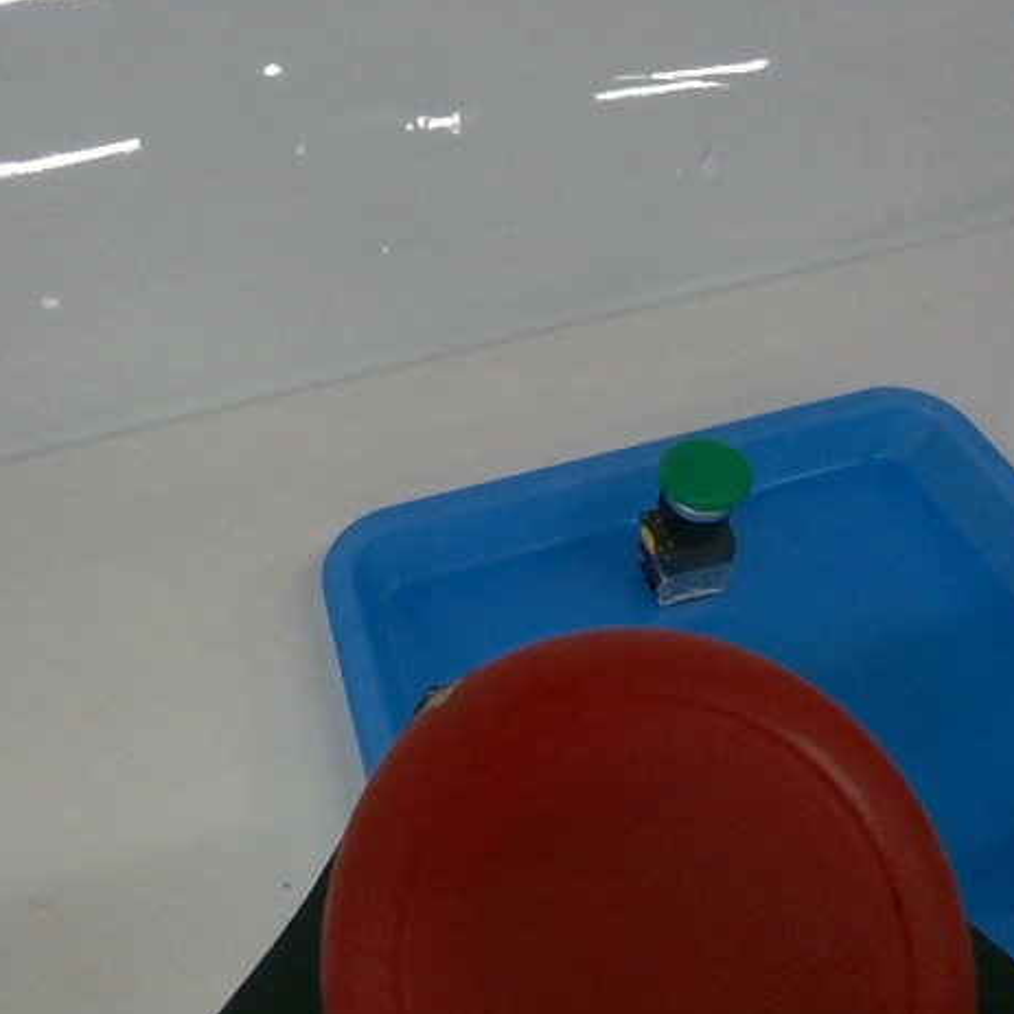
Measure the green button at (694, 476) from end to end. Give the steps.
True span ~ 3.8 cm
Endpoints: (660, 476), (752, 476)
Apparent span = 752 - 660 = 92 px
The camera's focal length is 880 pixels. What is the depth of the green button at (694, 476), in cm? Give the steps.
Depth = focal length * true span / apparent span = 880 * 3.8 / 92 = 36.3 cm
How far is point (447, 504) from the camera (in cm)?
40.8
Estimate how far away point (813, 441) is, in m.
0.447
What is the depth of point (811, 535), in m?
0.431
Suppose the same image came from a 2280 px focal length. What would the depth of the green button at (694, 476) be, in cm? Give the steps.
Depth = focal length * true span / apparent span = 2280 * 3.8 / 92 = 94.2 cm
